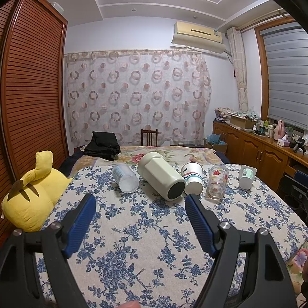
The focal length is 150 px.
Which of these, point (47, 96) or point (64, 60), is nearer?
point (47, 96)

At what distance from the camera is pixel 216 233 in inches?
2.69

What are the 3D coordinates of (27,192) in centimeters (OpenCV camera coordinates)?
(-52.6, 16.0, 42.0)

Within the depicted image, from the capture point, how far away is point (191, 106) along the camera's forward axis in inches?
84.43

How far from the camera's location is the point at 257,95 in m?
1.610

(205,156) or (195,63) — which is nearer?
(205,156)

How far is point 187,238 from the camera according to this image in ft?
0.809

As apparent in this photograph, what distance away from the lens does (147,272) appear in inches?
6.90

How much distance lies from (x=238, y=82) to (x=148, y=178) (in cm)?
231.2

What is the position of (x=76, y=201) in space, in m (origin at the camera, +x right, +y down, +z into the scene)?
(-0.201, 0.123, 0.325)

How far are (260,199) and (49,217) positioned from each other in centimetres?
58.2

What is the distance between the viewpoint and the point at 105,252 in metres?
0.202

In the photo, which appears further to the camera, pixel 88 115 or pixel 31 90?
pixel 88 115

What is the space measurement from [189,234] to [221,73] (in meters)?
2.596

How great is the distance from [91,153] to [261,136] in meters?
1.852

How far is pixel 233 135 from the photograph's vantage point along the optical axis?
1790 mm

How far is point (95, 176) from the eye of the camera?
45.5cm
